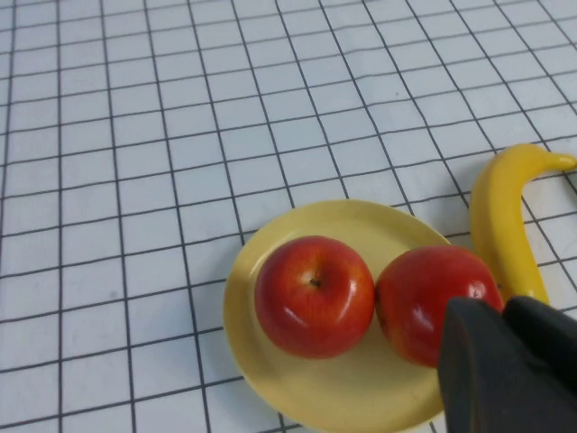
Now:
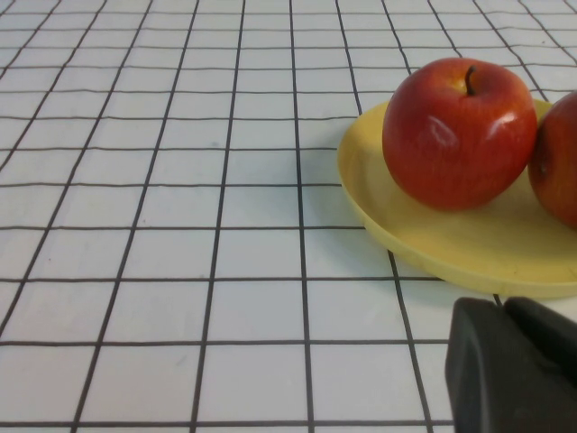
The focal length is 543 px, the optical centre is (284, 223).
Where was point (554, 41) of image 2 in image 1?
[407, 90]
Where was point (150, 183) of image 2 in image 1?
[63, 357]
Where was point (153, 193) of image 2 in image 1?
[68, 369]
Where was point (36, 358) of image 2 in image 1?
out of view
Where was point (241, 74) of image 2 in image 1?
[122, 187]
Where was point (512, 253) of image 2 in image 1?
[368, 384]
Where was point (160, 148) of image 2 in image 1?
[63, 309]
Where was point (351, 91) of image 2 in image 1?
[229, 196]
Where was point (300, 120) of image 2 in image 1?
[187, 245]
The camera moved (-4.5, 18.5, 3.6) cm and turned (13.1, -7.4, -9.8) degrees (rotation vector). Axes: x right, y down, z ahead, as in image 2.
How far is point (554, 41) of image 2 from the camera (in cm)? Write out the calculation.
Same point in image 1: (407, 90)
Lens distortion: small
With the camera's turn undone = (407, 90) rotated by (-13.1, 7.4, 9.8) degrees = (490, 243)
Disparity in y = 243 − 41 = 202 px
Pixels from centre = 243 − 223 = 20 px
Depth = (focal length × move down − pixels from centre × move ahead) / disparity = (543 × 18.5 − 20 × 3.6) / 202 = (10045.5 − 72) / 202 = 9973.5 / 202 = 49.4 cm
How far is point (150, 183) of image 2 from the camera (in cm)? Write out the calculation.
Same point in image 1: (63, 357)
Lens distortion: small
With the camera's turn undone = (63, 357) rotated by (-13.1, 7.4, 9.8) degrees = (97, 452)
Disparity in y = 452 − 183 = 269 px
Pixels from centre = 452 − 223 = 229 px
Depth = (focal length × move down − pixels from centre × move ahead) / disparity = (543 × 18.5 − 229 × 3.6) / 269 = (10045.5 − 824.4) / 269 = 9221.1 / 269 = 34.3 cm
